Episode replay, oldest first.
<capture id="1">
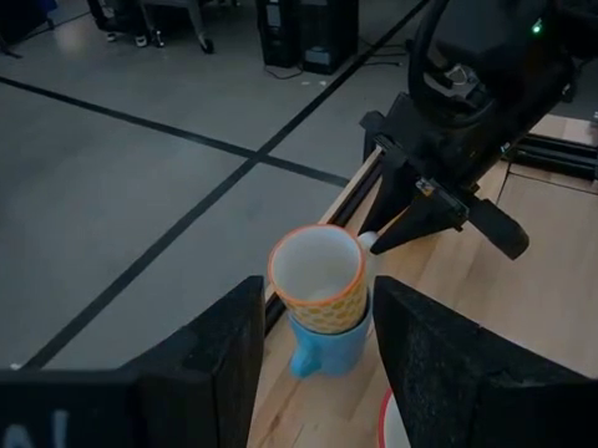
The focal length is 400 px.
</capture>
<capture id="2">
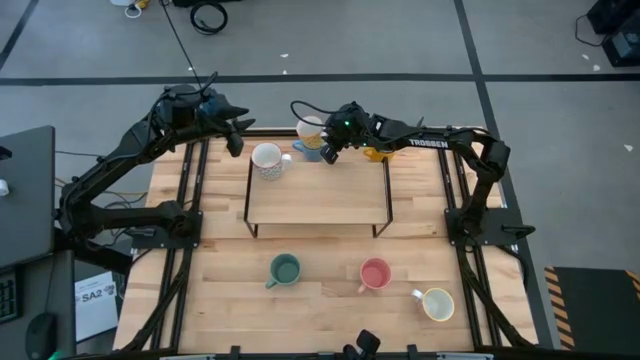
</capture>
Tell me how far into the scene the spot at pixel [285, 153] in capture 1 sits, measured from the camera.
2.3 m
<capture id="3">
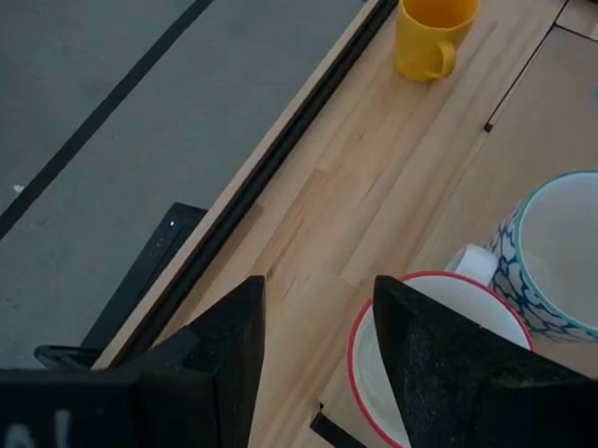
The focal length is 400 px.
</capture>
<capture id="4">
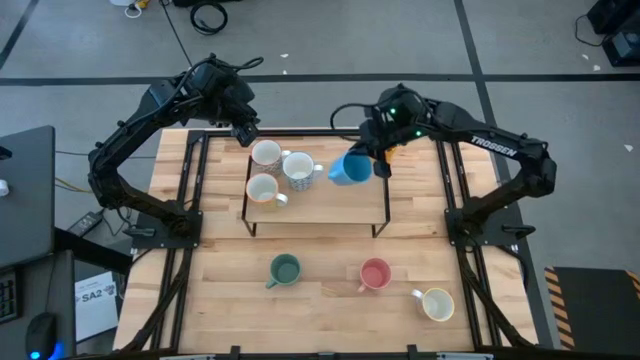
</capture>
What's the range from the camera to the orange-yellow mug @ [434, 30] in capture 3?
0.4 m
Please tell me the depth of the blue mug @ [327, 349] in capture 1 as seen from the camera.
0.4 m
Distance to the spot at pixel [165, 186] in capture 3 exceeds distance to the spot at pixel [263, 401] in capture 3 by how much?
1.1 m
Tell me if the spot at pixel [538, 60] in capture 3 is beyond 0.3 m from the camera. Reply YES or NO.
YES
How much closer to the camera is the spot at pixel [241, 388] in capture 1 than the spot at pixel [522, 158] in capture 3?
0.4 m
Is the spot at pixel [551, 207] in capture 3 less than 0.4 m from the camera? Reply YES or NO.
YES
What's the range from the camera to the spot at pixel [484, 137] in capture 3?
0.5 m
